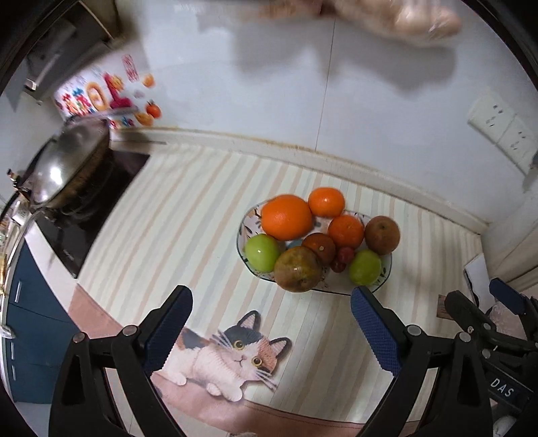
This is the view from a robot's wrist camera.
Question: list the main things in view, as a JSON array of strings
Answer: ["plate", "fruit and veg", "countertop", "cat decal", "pan with lid", "stovetop", "wall sockets", "gripper jaws"]

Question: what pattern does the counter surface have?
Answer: light and beige stripes

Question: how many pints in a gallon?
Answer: 8 pints

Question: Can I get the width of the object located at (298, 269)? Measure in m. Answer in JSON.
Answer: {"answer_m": 0.066}

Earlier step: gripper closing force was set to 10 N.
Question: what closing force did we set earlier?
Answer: 10 N

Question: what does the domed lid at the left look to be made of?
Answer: It looks like clear glass with a metal rim.

